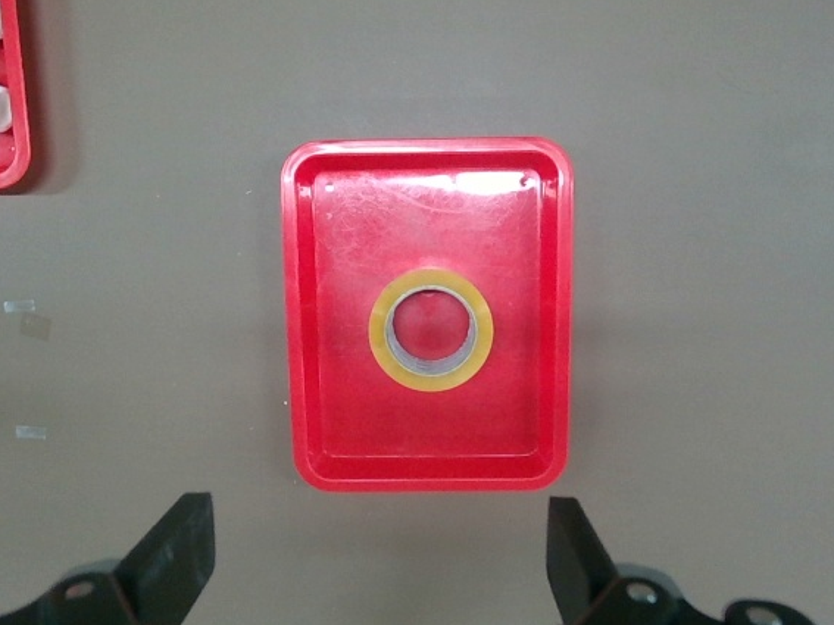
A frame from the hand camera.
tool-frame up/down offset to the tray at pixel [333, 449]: Down 5.3 inches.
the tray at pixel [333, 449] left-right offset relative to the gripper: Left 3.1 inches.
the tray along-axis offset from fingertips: 15.8 inches.
